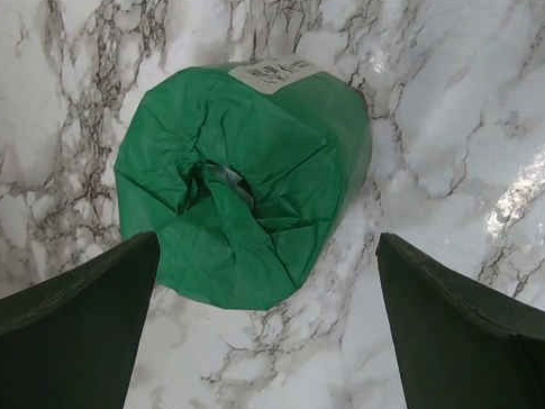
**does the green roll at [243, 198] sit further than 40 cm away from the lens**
nope

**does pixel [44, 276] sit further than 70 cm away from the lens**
nope

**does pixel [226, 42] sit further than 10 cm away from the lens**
yep

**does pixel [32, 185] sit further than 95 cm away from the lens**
nope

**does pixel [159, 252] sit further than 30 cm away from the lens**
nope

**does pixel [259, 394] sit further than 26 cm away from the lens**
yep

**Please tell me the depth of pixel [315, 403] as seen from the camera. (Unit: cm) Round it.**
36 cm

